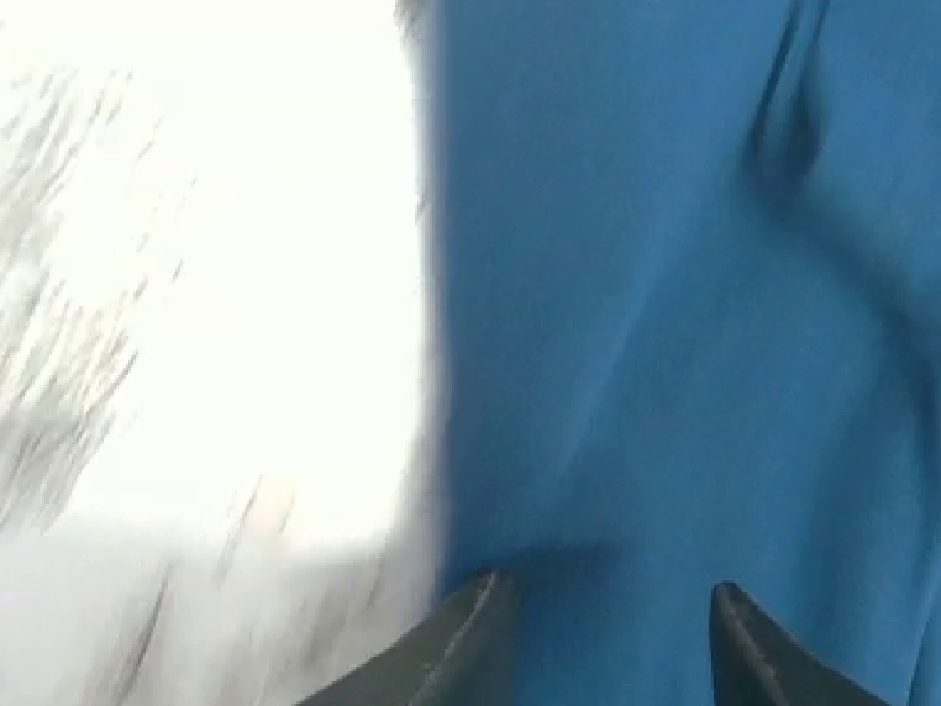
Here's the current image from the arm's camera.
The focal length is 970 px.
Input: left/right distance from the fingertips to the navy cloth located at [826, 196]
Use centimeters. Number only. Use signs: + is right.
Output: 3.7
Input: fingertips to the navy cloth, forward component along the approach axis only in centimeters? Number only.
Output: 6.1
